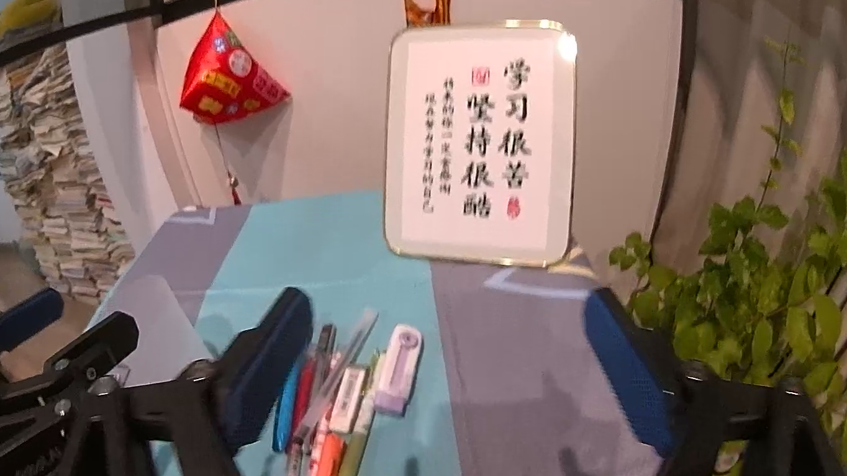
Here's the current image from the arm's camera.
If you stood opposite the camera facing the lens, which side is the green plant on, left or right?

left

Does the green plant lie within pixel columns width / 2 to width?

yes

